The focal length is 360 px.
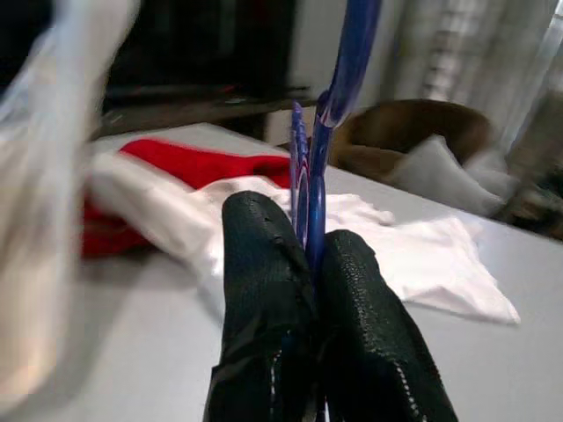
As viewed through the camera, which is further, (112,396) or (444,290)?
(444,290)

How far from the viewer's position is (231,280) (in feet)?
0.229

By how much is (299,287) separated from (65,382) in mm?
276

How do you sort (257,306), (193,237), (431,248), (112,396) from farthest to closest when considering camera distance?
(431,248), (193,237), (112,396), (257,306)

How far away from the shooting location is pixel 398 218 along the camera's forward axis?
57.1cm

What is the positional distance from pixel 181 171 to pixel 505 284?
1.403ft

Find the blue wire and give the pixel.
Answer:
(314, 177)

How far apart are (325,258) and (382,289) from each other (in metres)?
0.016

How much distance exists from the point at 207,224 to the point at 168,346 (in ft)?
0.401

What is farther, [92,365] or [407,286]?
[407,286]

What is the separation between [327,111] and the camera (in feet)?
0.232

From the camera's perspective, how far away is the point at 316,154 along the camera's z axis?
86mm

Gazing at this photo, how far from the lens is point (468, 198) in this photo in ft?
3.618

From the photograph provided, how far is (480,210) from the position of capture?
3.598ft

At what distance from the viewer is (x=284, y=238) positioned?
0.245ft

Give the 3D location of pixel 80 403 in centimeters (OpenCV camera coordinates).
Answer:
(-13.9, 13.3, 25.0)

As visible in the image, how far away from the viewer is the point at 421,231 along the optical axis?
0.522 meters

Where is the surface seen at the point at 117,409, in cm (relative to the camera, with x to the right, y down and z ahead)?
(-11.3, 13.7, 24.9)
